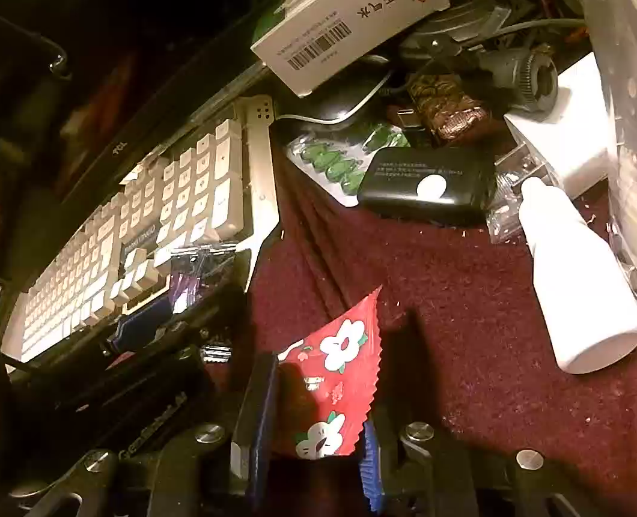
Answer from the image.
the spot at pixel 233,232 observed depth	19.9 cm.
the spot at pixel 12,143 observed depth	25.6 cm.
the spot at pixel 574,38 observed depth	10.4 cm.
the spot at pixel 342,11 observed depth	15.3 cm.
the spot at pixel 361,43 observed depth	16.7 cm.
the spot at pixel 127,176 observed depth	31.6 cm.
